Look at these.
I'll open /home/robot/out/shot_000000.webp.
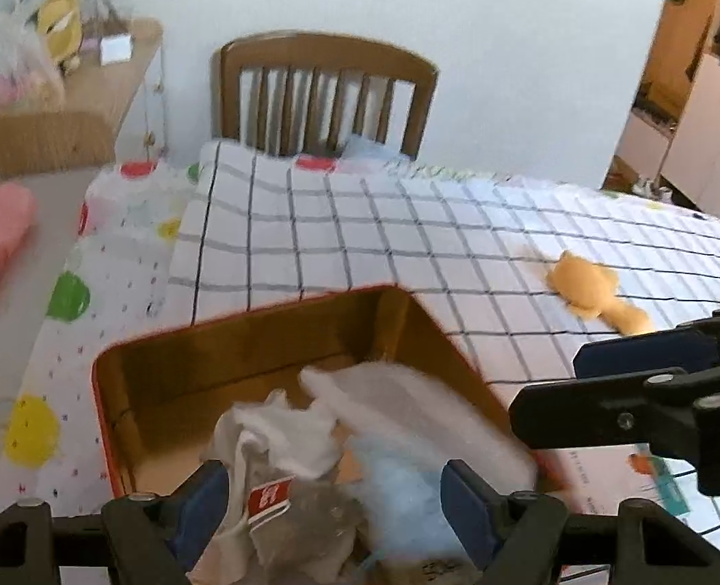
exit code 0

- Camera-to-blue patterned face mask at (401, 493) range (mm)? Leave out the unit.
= 200
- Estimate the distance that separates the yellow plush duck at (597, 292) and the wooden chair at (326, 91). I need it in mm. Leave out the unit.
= 869
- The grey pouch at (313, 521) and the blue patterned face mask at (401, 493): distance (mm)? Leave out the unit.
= 38
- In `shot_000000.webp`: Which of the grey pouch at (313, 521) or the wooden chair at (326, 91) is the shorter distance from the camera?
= grey pouch
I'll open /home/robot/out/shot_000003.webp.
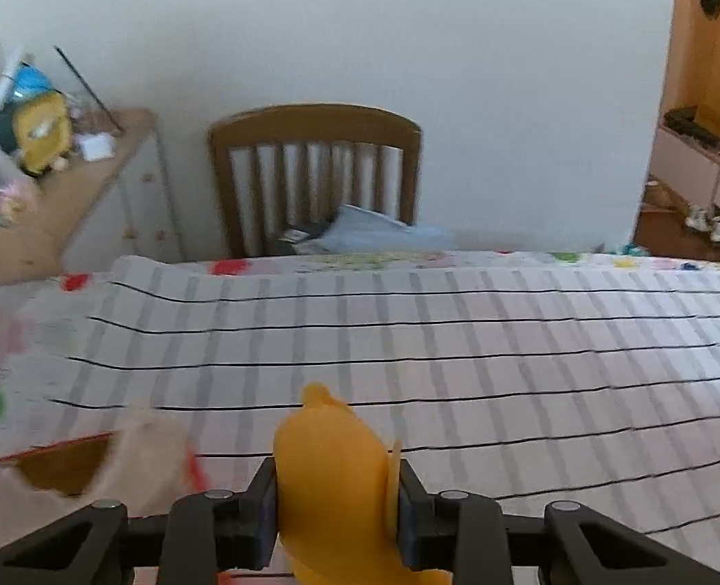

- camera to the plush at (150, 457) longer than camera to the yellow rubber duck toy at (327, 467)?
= Yes.
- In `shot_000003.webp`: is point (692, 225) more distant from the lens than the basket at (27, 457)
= Yes.
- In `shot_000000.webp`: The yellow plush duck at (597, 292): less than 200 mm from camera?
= No.
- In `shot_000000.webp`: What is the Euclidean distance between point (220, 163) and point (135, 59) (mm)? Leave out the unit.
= 500
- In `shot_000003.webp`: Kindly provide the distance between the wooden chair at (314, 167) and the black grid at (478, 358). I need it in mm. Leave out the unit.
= 821
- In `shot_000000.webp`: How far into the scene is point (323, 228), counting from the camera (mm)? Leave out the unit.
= 450
